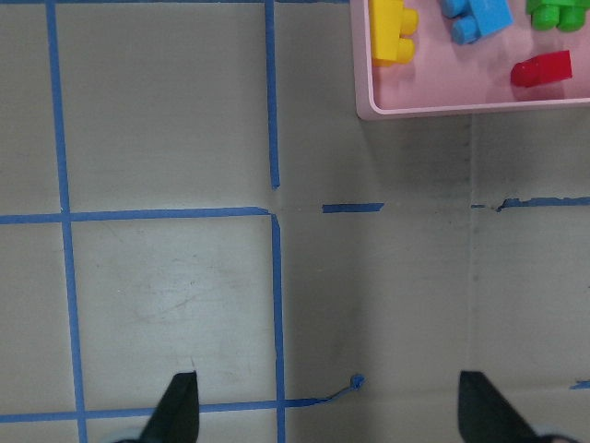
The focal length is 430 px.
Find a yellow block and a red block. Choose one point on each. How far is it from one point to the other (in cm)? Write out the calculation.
Yellow block: at (394, 20), depth: about 46.5 cm
Red block: at (546, 68), depth: about 47.6 cm
Difference in the image plane: about 17.8 cm
Depth difference = 47.6 - 46.5 = 1.1 cm
Distance = sqrt(difference in the image plane^2 + depth difference^2) = sqrt(17.8^2 + 1.1^2) = 17.8 cm
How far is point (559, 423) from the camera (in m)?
0.571
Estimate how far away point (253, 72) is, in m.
0.486
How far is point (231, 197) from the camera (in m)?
0.504
